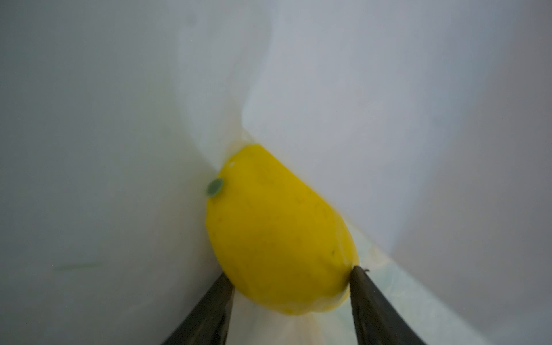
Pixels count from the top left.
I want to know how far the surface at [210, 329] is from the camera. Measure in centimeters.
Roughly 6.6 centimetres.
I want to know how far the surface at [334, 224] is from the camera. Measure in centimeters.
Roughly 9.1 centimetres.
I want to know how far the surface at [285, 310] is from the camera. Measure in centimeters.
Roughly 8.4 centimetres.
